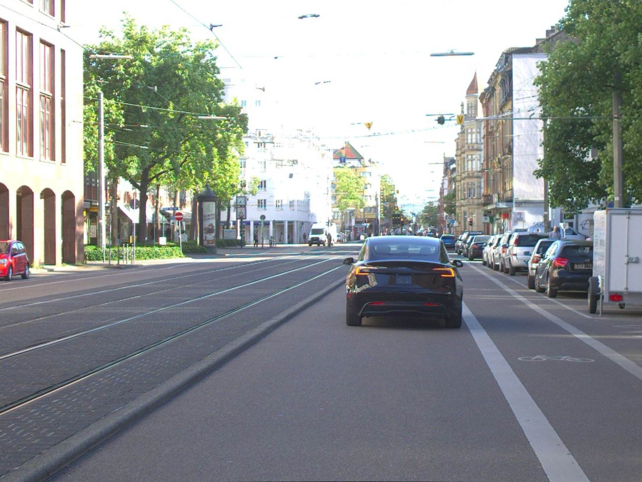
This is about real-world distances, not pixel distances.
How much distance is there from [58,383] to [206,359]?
2477 mm

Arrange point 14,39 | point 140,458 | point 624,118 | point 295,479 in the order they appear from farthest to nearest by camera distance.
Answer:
point 14,39, point 624,118, point 140,458, point 295,479

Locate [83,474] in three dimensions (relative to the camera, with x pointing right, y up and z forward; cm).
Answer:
(-148, -145, 862)

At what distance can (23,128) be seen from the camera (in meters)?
57.8

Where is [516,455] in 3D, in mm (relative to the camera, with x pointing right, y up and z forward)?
(1373, -1497, 9659)

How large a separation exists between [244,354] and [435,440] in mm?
6470

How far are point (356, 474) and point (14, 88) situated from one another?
2007 inches

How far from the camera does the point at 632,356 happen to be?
58.6 feet

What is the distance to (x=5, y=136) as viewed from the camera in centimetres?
5592

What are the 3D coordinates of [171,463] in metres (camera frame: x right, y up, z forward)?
(-0.99, -1.46, 9.12)

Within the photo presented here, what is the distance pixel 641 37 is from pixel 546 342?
95.5ft

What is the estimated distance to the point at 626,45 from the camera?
4789cm

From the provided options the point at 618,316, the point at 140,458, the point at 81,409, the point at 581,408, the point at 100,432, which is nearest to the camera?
the point at 140,458

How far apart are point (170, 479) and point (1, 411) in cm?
323

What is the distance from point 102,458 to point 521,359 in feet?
29.4

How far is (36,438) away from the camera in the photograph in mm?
9607

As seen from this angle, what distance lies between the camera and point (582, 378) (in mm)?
14982

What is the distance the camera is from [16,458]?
8.73 metres

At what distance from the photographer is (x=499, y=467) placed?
30.3ft

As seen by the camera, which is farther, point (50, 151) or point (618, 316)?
point (50, 151)

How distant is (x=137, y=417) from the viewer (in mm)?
10802

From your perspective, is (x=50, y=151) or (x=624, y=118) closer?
(x=624, y=118)

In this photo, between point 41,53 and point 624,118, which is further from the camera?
point 41,53
